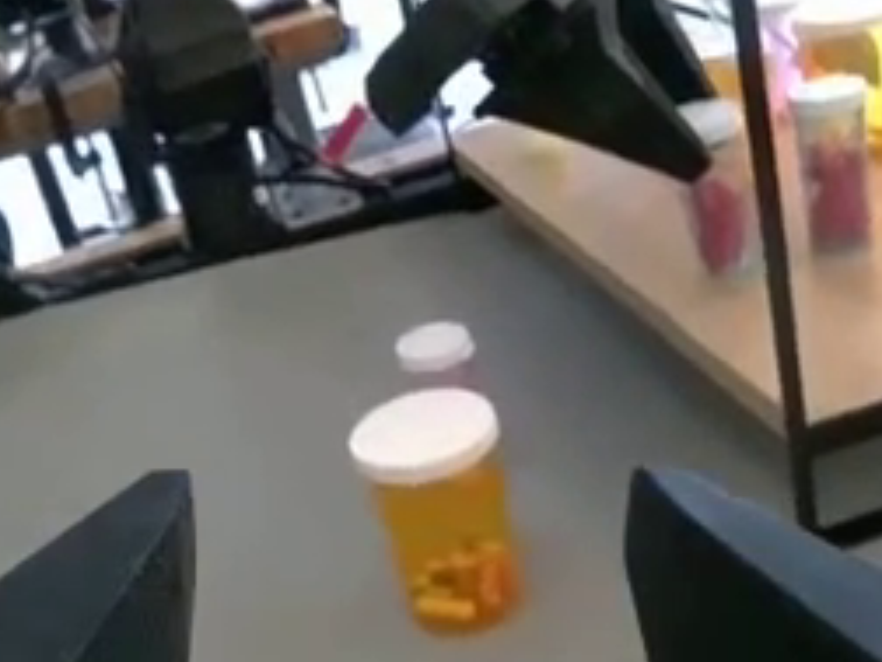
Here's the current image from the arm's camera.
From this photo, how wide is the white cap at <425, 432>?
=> approximately 4.4 cm
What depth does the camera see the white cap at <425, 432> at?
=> approximately 34.3 cm
